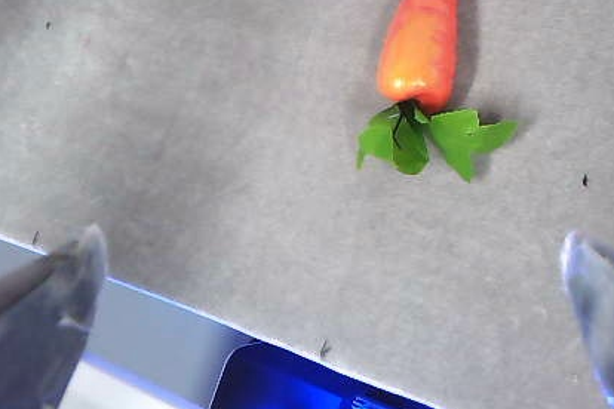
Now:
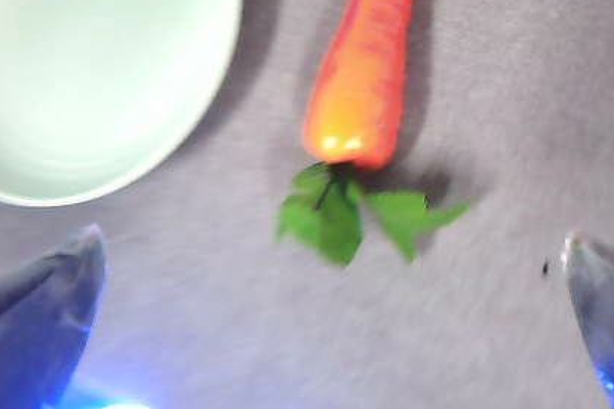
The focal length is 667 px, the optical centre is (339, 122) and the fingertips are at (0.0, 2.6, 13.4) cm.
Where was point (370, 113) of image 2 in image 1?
[430, 57]
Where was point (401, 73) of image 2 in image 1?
[454, 30]
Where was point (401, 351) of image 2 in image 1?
[466, 259]
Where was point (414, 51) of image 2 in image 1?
[464, 19]
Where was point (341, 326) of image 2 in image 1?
[415, 243]
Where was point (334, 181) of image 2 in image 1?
[403, 115]
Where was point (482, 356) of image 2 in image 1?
[536, 255]
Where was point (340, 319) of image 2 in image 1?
[413, 237]
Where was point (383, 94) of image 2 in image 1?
[440, 41]
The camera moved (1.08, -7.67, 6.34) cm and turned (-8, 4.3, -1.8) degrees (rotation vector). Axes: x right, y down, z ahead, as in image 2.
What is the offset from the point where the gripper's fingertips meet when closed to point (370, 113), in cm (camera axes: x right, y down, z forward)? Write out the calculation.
In image 1: (430, 57)
Lens distortion: small
Without the rotation = (430, 57) rotated by (8, -4.3, 1.8) degrees = (384, -36)
Disparity in y = -36 − 113 = -149 px
Pixels from centre = -36 − 122 = -158 px
Depth = (focal length × move down − pixels from centre × move ahead) ÷ disparity = (667 × (-7.67) − (-158) × 6.34) ÷ (-149) = (-5115.89 − (-1001.72)) ÷ (-149) = -4114.17 ÷ (-149) = 27.6 cm
Right of the camera = (x − centre x) × depth ÷ focal length = (370 − 339) × 27.6 ÷ 667 = 1.3 cm
Down from the camera = (y − centre y) × depth ÷ focal length = (113 − 122) × 27.6 ÷ 667 = -0.4 cm
From the fingertips = (right, down, depth) − fingertips = (1.3, -0.4, 27.6) − (0.0, 2.6, 13.4) = (1.3, -3.0, 14.2) cm
If I closed now, would that point be between the fingertips? no
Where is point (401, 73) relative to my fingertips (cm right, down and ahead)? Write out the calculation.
In image 1: (454, 30)
Lens distortion: small
Without the rotation = (454, 30) rotated by (8, -4.3, 1.8) degrees = (410, -63)
Disparity in y = -63 − 73 = -136 px
Pixels from centre = -63 − 122 = -185 px
Depth = (focal length × move down − pixels from centre × move ahead) ÷ disparity = (667 × (-7.67) − (-185) × 6.34) ÷ (-136) = (-5115.89 − (-1172.9)) ÷ (-136) = -3942.99 ÷ (-136) = 29.0 cm
Right of the camera = (x − centre x) × depth ÷ focal length = (401 − 339) × 29.0 ÷ 667 = 2.7 cm
Down from the camera = (y − centre y) × depth ÷ focal length = (73 − 122) × 29.0 ÷ 667 = -2.1 cm
From the fingertips = (right, down, depth) − fingertips = (2.7, -2.1, 29.0) − (0.0, 2.6, 13.4) = (2.7, -4.7, 15.6) cm
If I closed now, would that point be between the fingertips? no
